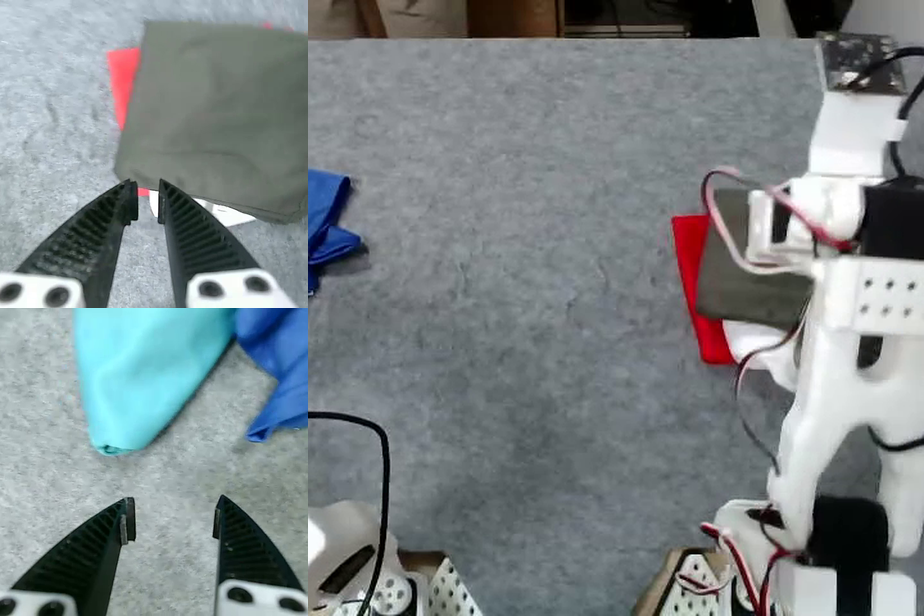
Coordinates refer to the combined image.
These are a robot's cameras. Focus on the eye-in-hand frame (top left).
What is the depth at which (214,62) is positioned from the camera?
26.5 cm

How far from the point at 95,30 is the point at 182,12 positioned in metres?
0.087

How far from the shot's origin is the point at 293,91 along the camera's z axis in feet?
0.853

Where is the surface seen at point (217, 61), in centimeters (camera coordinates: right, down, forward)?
(5.8, -8.4, 26.4)

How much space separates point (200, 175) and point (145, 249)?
9.9 cm

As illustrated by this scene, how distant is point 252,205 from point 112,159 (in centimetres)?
14.2

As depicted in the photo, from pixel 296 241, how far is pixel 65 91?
27.5cm

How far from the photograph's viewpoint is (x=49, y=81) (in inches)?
11.85

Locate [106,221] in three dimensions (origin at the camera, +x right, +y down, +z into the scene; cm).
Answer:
(-1.8, 2.5, 10.8)

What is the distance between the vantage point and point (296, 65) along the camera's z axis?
0.256 metres

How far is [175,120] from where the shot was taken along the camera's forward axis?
271 millimetres

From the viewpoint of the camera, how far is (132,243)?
30.1 centimetres

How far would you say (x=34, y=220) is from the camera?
313mm

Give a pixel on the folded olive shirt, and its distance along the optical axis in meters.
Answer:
(231,109), 0.265 meters

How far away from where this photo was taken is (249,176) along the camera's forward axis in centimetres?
26.4
